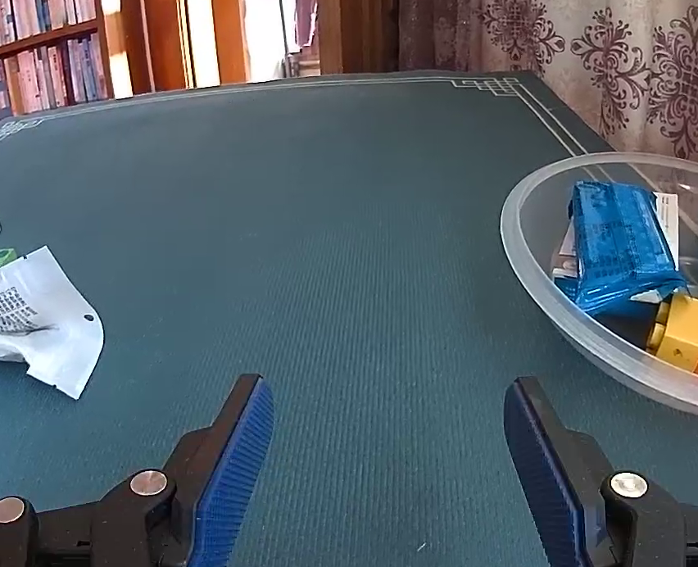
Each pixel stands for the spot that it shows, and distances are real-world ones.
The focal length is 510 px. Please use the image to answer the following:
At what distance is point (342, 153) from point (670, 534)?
1.232 feet

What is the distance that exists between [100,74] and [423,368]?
1.493 metres

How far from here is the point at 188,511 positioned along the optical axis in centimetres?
7.5

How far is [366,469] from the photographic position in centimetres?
17.8

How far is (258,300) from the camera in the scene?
0.857 feet

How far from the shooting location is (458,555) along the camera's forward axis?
0.480 ft

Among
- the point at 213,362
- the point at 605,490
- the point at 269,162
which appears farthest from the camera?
the point at 269,162

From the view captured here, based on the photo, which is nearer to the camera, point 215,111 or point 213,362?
point 213,362

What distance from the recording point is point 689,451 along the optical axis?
0.161 m

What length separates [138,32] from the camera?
1333mm

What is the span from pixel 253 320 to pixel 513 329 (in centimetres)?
12.6

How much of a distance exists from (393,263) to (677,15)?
0.359 m

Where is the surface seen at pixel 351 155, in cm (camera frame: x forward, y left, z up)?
(39.7, -0.2, 10.3)

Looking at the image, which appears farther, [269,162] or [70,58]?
[70,58]

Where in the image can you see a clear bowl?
[557,304]

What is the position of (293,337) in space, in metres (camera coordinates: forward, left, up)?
(0.237, 0.026, -0.025)

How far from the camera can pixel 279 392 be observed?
8.26 inches

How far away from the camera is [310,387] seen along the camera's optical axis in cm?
21.1
